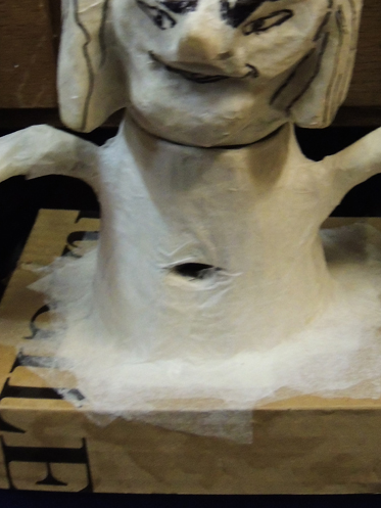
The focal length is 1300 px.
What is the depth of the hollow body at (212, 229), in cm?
50.8
